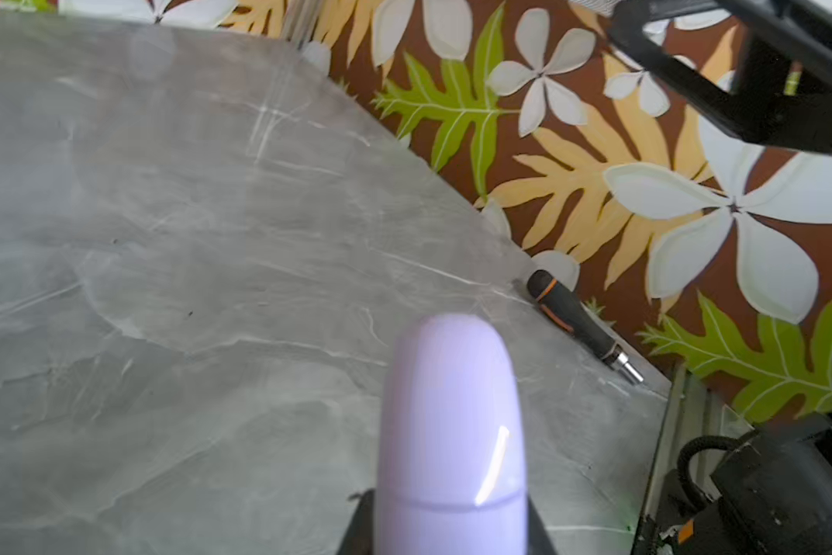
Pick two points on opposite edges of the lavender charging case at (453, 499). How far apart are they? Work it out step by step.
Physical size: about 1.9 cm
Opposite edges: (376, 498), (526, 500)
Size in pixels = sqrt((526 - 376)^2 + (500 - 498)^2) = 150 px
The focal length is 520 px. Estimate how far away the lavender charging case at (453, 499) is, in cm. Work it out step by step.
Distance from the camera = focal length * physical size / size in pixels = 520 * 1.9 / 150 = 6.6 cm
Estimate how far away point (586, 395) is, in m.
0.511
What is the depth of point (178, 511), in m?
0.260
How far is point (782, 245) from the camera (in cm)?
57.8
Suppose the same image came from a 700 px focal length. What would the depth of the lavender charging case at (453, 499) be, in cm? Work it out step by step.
Distance from the camera = focal length * physical size / size in pixels = 700 * 1.9 / 150 = 8.9 cm
